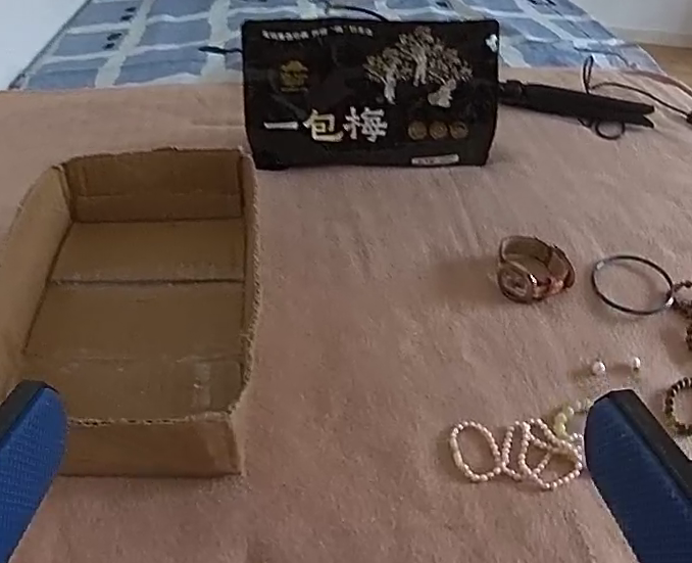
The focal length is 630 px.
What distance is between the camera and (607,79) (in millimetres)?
780

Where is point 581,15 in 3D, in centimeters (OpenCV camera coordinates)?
(46.9, -50.7, 109.5)

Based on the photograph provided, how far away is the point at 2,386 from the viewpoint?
14.01 inches

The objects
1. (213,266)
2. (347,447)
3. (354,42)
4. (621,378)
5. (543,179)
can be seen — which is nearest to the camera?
(347,447)

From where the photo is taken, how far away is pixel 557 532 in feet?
1.03

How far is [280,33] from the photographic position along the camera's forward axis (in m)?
0.52

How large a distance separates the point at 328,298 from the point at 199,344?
100 millimetres

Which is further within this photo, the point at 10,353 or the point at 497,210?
the point at 497,210

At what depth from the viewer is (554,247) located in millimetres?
476

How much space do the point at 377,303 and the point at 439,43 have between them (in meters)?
0.25

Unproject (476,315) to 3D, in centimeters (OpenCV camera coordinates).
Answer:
(9.2, 2.5, 44.2)

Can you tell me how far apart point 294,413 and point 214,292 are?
0.12 m

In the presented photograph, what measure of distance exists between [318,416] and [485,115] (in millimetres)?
338

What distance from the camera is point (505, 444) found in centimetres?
35.8

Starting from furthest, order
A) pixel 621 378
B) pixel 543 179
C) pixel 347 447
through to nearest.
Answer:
pixel 543 179
pixel 621 378
pixel 347 447

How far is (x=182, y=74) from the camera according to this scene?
77.8cm

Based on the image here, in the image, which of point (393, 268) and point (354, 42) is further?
point (354, 42)

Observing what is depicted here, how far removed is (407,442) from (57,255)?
1.020 feet

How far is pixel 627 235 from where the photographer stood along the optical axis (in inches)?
20.32

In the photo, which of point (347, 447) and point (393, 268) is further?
point (393, 268)

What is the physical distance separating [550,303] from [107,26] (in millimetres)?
902

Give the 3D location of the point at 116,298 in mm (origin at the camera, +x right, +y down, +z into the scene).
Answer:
(-166, 15, 437)

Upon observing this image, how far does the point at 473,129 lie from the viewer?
1.884 feet
